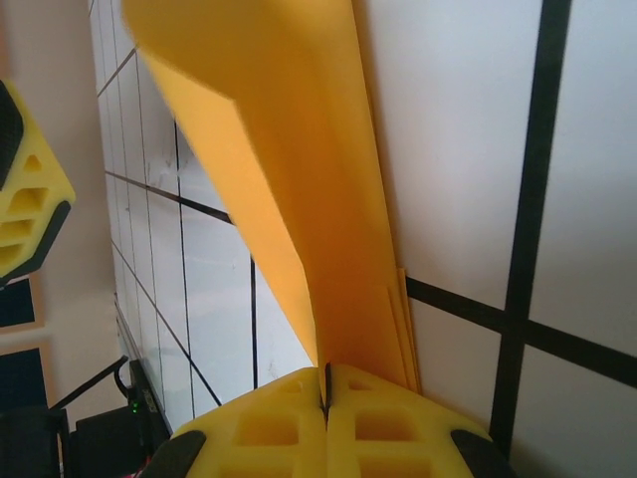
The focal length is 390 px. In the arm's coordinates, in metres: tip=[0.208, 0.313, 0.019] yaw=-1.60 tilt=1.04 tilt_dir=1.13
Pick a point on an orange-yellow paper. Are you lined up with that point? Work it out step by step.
Orange-yellow paper: at (260, 77)
Spot straight below the gripper: (358, 378)
Offset right in the picture ≈ -0.002 m
Offset up in the picture ≈ 0.070 m
Picture right, in the arm's axes = (cos(yaw), sin(yaw)) = (cos(-1.60), sin(-1.60)) = (-0.029, -1.000)
Picture up, in the arm's axes = (-sin(yaw), cos(yaw)) = (1.000, -0.029)
Move = offset right × picture right + offset up × picture up = -0.002 × (-0.029, -1.000) + 0.070 × (1.000, -0.029) = (0.070, 0.000) m
New position = tip + move = (0.208, 0.313) + (0.070, 0.000) = (0.278, 0.313) m
Distance to move = √(0.070² + 0.000²) = 0.070 m
Lined up (within 0.02 m)? 0.070 ≥ 0.02, so no
